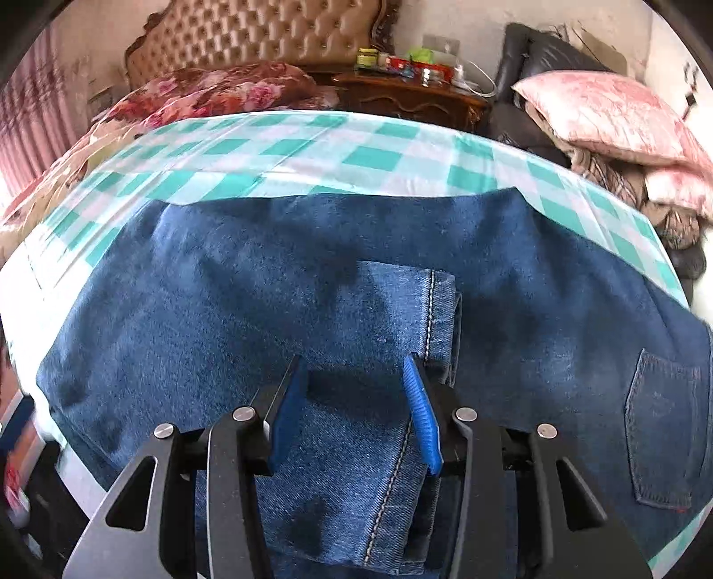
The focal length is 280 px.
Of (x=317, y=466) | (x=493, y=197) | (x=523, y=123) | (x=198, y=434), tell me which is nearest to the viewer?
(x=198, y=434)

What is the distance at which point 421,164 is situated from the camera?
0.28 m

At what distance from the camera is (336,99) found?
3.152ft

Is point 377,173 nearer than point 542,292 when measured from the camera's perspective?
No

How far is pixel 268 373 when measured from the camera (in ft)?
0.40

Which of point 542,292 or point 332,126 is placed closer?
point 542,292

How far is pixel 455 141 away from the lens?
338 mm

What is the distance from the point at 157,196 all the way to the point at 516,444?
15.36 inches

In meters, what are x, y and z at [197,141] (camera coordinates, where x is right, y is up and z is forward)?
(-0.285, 0.272, 0.366)

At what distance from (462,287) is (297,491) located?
0.453ft

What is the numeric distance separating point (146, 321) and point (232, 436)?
11.9 centimetres

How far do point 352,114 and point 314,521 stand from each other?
504 mm

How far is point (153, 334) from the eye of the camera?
128 millimetres

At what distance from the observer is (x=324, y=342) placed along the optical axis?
0.13 metres

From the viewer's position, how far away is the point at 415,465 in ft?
0.31

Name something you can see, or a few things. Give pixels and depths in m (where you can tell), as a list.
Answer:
- counter (312, 146): 0.306 m
- back pocket (663, 426)
- pants (312, 275): 0.151 m

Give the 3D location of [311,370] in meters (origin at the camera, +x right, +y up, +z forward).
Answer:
(-0.022, -0.035, 0.123)

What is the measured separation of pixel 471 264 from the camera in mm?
164
